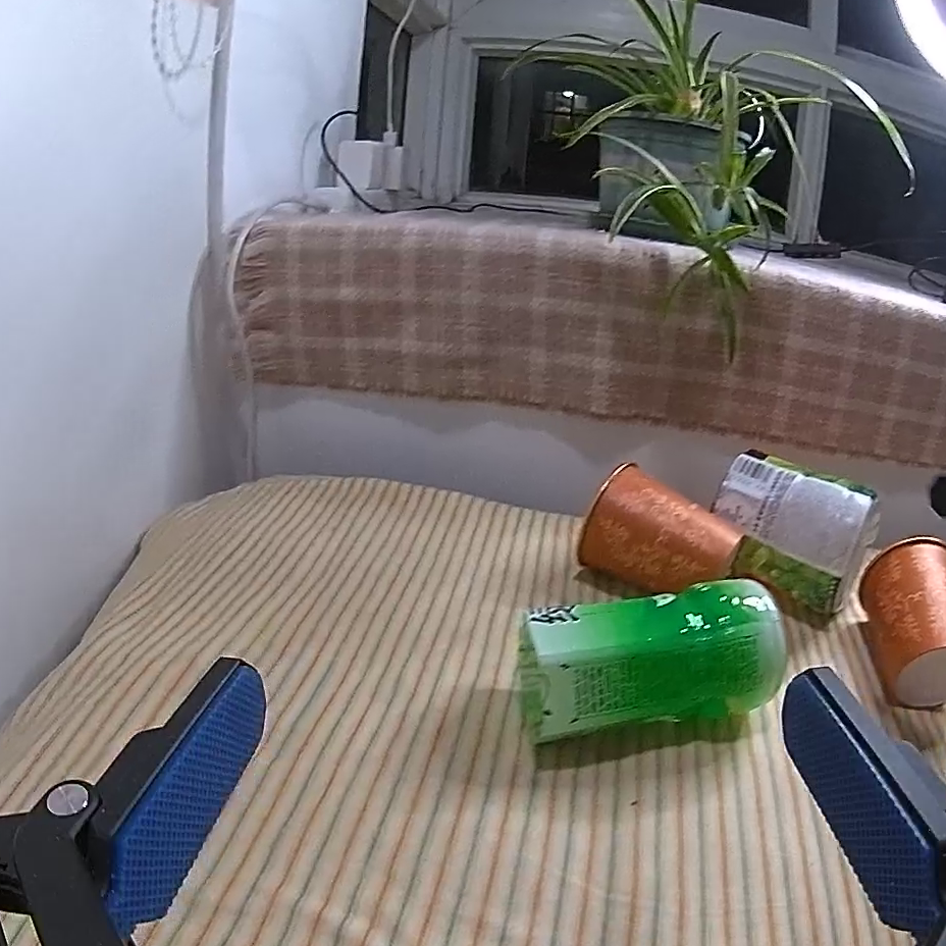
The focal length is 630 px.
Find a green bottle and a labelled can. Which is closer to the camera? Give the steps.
Green bottle: at (704, 653), depth ≈ 25.3 cm
Labelled can: at (818, 520), depth ≈ 33.9 cm
Comparison: 25.3 < 33.9
Closer to the camera: green bottle
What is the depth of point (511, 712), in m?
0.285
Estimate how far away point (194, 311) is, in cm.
44.7
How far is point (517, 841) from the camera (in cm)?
22.0
